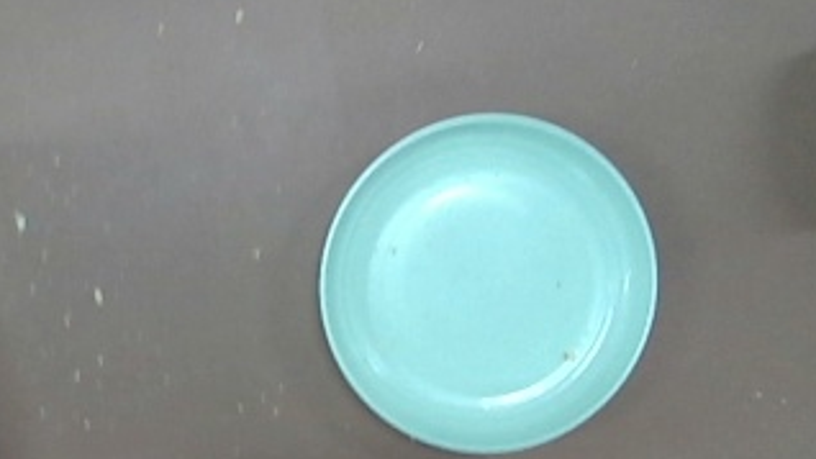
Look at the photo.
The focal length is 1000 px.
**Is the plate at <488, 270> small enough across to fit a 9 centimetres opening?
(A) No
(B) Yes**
A

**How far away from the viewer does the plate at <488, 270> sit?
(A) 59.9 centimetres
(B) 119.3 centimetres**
A

